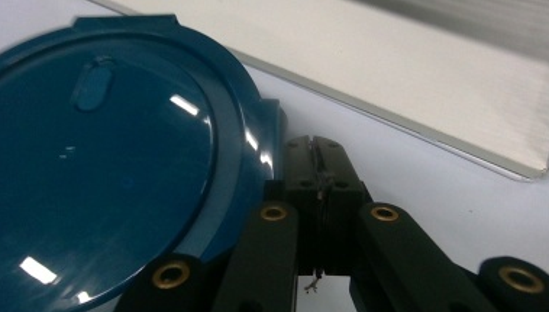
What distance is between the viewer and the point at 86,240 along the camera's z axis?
0.086 m

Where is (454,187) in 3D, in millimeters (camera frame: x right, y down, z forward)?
(98, 17, 169)

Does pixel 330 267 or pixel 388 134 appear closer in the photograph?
pixel 330 267

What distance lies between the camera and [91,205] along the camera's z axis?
9.0 centimetres

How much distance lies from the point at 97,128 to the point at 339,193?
79 mm

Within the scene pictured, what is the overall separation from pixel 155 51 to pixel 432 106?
147 millimetres

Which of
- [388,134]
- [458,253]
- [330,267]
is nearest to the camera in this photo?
[330,267]

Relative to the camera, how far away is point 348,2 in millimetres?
218

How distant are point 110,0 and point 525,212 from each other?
306 mm

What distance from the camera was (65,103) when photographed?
0.109 m

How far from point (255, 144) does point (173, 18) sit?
0.083m

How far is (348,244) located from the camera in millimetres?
77

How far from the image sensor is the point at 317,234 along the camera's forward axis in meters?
0.076

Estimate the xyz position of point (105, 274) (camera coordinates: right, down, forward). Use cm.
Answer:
(-4.3, 3.0, 8.1)

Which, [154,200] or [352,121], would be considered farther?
[352,121]

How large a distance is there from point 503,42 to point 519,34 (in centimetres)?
1.4

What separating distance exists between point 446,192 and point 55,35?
20.4 cm

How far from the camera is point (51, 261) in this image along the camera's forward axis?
0.084m

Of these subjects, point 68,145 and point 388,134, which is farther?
point 388,134

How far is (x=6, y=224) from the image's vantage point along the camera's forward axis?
3.50 inches

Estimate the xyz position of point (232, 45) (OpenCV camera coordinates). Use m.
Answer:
(-0.028, -0.073, 0.209)

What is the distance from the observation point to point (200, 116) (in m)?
0.099

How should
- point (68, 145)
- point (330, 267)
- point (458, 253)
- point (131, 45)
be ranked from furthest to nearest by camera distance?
point (458, 253) → point (131, 45) → point (68, 145) → point (330, 267)
